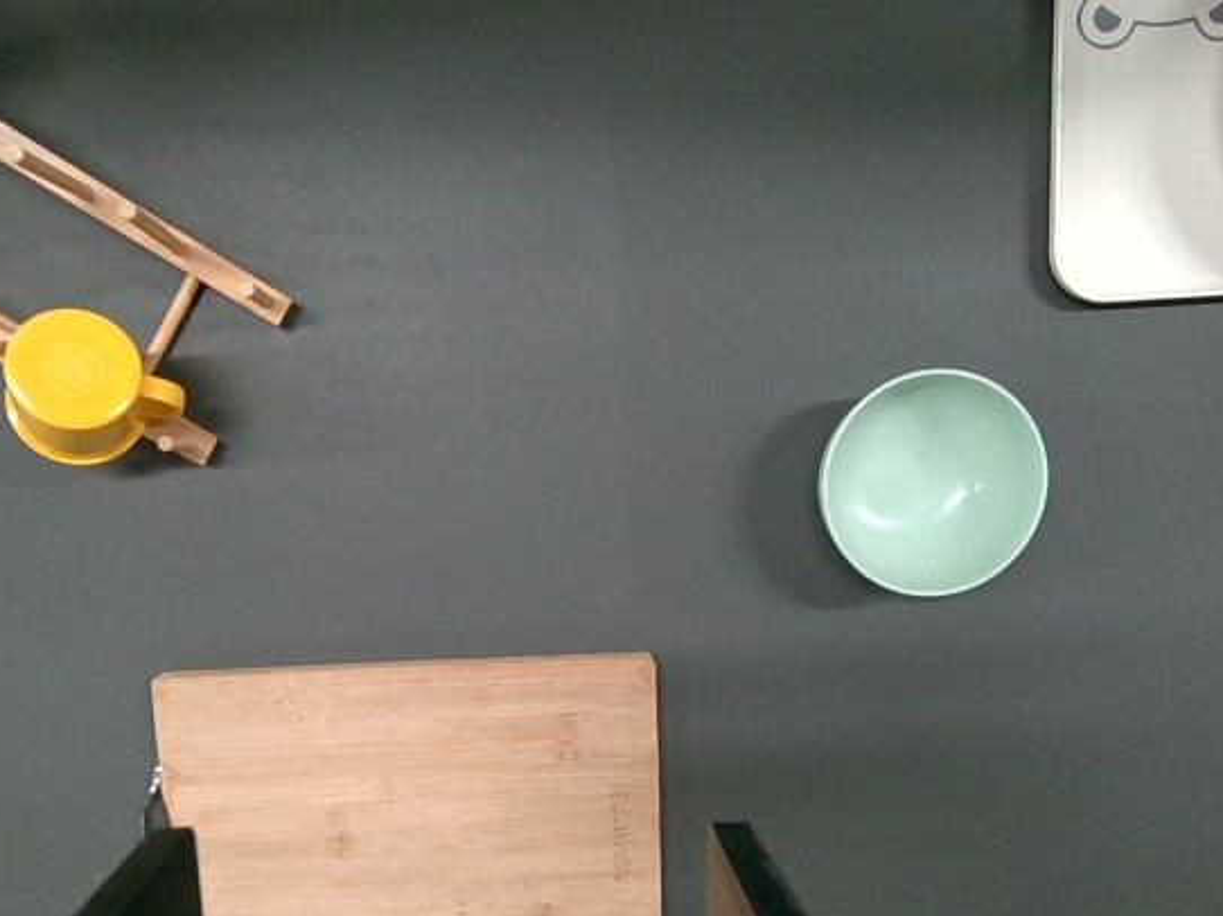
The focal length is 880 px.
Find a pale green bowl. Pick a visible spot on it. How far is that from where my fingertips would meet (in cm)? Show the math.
Where the fingertips would meet: at (457, 881), depth ≈ 16.4 cm
Pale green bowl: at (935, 468), depth ≈ 56.1 cm
Forward = object depth − fingertip depth = 56.1 − 16.4 = 39.7 cm
Right of the fingertips ≈ 28.3 cm
Down from the fingertips ≈ -11.6 cm
Total distance = √(forward² + right² + down²) = √(39.7² + 28.3² + (-11.6)²) = 50.1 cm
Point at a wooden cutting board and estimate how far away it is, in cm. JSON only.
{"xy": [427, 833], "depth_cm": 58.6}
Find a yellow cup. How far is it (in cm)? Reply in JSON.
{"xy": [82, 395], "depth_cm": 46.4}
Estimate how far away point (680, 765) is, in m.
0.59
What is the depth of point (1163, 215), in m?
0.55
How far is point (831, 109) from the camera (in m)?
0.55
